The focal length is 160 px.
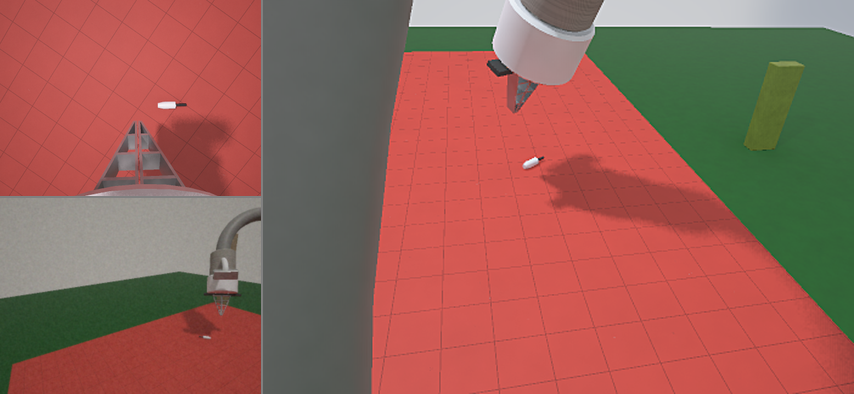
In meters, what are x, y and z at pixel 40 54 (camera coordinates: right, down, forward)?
(-0.115, -0.056, 0.211)

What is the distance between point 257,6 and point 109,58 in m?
0.187

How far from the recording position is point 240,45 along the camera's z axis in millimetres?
189

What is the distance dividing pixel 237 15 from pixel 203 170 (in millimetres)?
197

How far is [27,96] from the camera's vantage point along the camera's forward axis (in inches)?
8.59

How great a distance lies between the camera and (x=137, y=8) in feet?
0.641

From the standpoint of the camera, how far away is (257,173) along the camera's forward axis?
20.2 cm

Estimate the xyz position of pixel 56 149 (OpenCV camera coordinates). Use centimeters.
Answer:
(-10.0, 6.9, 22.2)

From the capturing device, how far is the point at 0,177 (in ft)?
0.765

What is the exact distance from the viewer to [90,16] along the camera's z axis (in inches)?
7.92

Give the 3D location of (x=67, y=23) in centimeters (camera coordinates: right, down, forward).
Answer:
(-7.9, -9.3, 20.4)

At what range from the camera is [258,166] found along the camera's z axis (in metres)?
0.201

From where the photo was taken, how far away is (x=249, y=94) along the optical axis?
194mm

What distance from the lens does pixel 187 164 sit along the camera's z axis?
20.9cm
